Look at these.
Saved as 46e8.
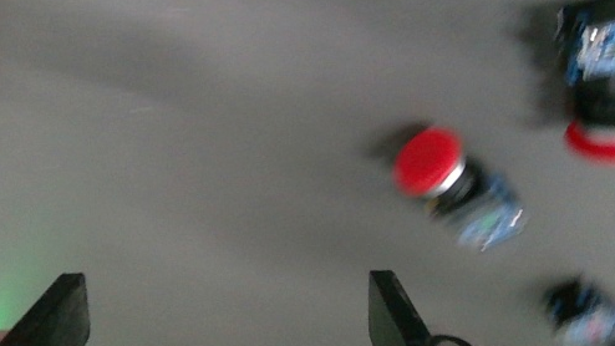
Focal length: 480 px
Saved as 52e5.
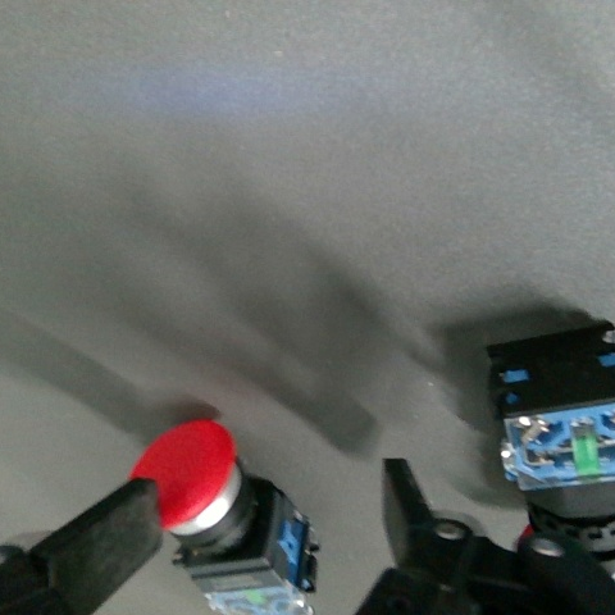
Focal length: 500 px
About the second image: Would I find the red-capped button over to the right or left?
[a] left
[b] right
a
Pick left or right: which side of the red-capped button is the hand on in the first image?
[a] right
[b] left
b
